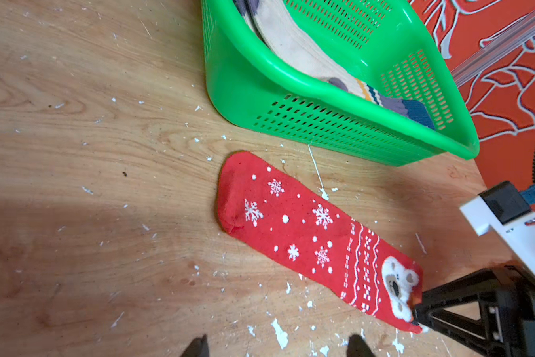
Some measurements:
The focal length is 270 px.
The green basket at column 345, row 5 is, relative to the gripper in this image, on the right.
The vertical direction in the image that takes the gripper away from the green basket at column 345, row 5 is down.
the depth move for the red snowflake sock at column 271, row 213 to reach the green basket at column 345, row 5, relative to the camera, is farther
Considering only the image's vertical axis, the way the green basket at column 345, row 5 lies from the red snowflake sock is up.
